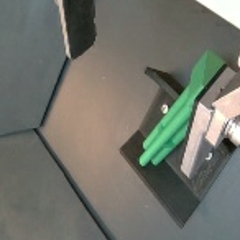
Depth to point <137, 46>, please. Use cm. Approx. 39.7 centimeters
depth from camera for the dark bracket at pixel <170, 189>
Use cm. Approx. 34.9 centimeters
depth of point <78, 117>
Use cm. Approx. 46.1 centimeters
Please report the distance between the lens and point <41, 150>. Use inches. Approx. 19.5 inches
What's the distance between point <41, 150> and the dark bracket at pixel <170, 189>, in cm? Approx. 26.5 centimeters
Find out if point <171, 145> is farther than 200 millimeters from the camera Yes
